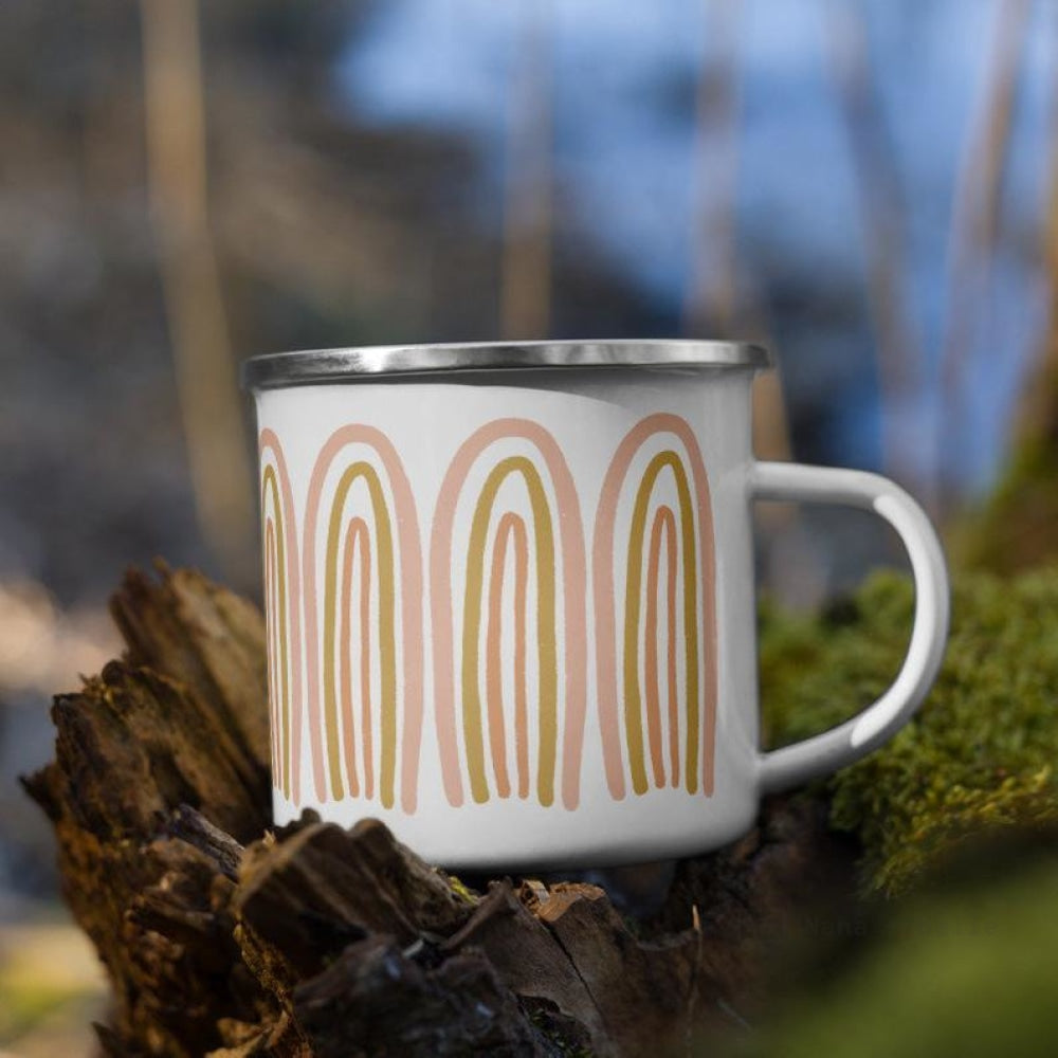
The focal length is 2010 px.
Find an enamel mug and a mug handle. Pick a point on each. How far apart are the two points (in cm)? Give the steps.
Enamel mug: pixel (540, 595), depth: about 31.8 cm
Mug handle: pixel (922, 631), depth: about 34.0 cm
Offset in the image plane: about 6.5 cm
Depth offset = 34.0 - 31.8 = 2.2 cm
Straight-line distance = sqrt(offset in the image plane^2 + depth offset^2) = sqrt(6.5^2 + 2.2^2) = 6.9 cm
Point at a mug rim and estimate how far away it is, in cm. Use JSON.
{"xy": [490, 360], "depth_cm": 31.0}
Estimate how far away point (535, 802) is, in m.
0.319
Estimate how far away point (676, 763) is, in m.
0.328
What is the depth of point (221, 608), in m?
0.396
